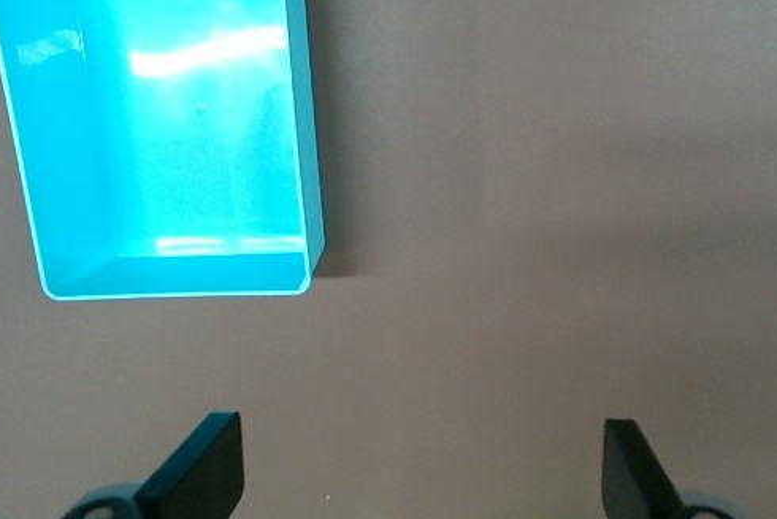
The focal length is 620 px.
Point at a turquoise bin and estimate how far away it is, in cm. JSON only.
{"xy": [151, 38], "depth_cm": 58.8}
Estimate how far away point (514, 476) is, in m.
0.692
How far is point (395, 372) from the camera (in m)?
0.664
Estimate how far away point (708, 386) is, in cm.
66.5
